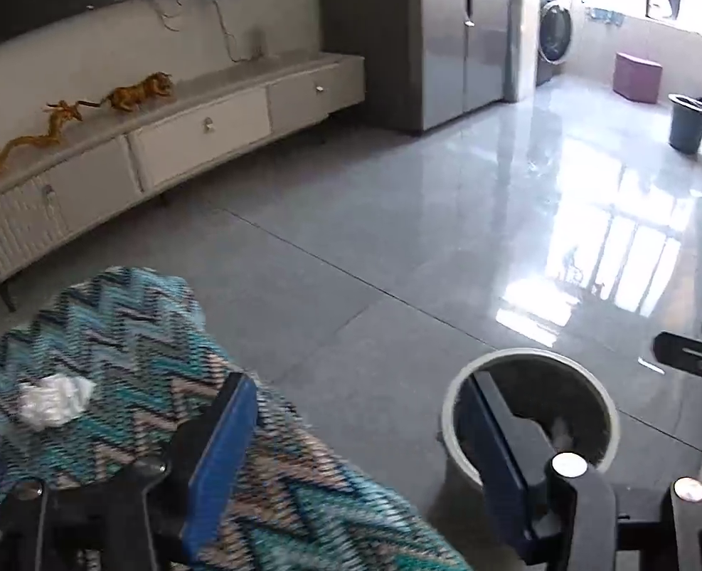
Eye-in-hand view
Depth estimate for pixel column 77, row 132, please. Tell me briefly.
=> It's 1195mm away.
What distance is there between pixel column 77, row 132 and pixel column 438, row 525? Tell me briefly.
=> Just about 1503mm.
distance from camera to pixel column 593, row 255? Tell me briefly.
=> About 1209mm.
